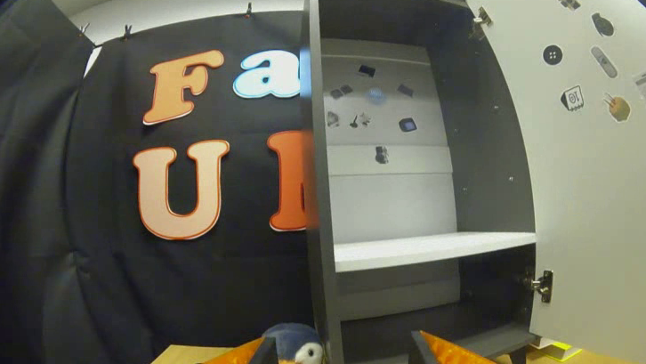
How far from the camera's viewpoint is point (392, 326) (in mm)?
482

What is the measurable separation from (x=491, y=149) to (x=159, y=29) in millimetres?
1241

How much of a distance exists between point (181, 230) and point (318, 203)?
580 mm

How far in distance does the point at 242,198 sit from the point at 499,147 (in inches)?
25.27

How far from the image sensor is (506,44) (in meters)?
0.392

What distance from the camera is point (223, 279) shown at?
0.709 meters

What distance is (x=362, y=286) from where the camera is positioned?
56.0 centimetres

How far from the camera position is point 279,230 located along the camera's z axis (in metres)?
0.739

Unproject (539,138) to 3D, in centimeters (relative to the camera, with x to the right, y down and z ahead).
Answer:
(34.3, -9.1, 35.6)

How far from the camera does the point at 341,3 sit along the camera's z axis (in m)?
0.513

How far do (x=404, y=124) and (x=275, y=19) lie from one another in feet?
2.387

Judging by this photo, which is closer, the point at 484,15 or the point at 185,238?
the point at 484,15

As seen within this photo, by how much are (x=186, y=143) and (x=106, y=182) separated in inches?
12.41

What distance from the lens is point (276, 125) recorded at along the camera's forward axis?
0.819 metres

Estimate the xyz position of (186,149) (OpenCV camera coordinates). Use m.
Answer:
(-0.405, -0.117, 0.777)

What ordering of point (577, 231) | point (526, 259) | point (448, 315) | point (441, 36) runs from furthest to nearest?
point (441, 36)
point (448, 315)
point (526, 259)
point (577, 231)

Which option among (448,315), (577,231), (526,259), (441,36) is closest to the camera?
(577,231)

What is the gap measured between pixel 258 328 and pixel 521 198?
746mm

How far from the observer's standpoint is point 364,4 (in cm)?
51.6

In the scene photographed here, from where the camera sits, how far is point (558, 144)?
1.033 feet

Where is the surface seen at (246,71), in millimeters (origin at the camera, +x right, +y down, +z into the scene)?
(-255, -419, 858)

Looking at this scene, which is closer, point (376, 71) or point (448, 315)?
point (448, 315)
